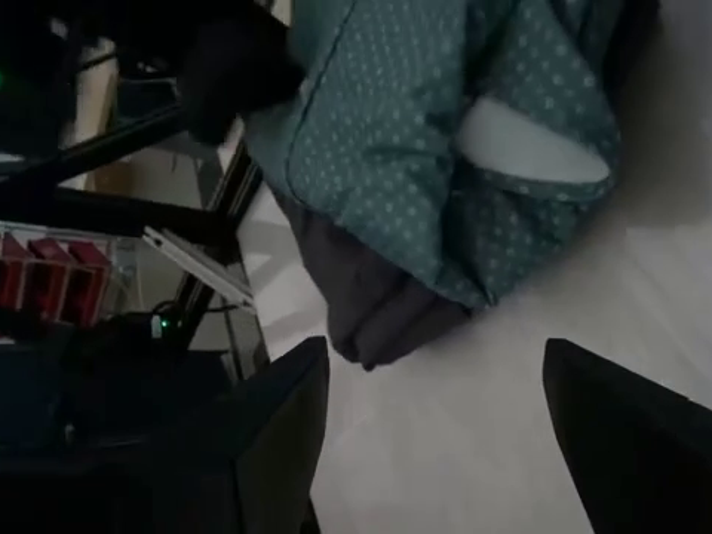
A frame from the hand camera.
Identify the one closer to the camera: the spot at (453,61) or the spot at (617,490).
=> The spot at (617,490)
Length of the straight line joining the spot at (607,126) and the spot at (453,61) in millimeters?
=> 66 millimetres
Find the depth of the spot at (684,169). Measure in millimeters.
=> 200 millimetres
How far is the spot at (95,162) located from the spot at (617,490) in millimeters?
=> 501 millimetres
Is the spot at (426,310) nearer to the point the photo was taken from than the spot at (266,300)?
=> Yep
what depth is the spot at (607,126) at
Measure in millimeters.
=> 181 millimetres
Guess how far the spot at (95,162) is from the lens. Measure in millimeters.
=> 465 millimetres
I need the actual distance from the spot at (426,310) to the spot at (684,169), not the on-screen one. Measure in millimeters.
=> 145 millimetres
